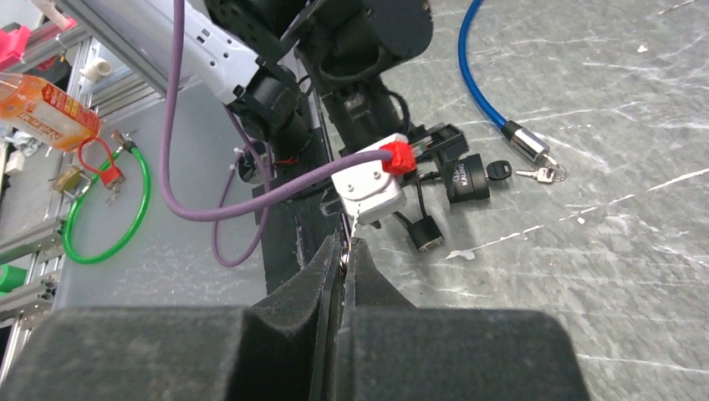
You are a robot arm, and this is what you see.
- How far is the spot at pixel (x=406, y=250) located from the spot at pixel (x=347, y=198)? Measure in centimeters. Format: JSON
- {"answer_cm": 20.8}
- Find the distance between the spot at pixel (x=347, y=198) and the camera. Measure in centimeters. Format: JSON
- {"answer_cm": 25.4}
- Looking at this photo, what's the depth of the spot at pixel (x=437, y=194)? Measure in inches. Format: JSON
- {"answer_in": 18.2}
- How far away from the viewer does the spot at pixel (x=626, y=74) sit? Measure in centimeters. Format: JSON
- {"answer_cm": 45.5}
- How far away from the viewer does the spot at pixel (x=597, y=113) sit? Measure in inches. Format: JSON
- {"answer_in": 17.5}
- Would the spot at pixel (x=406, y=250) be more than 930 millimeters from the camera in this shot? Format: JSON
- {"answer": false}
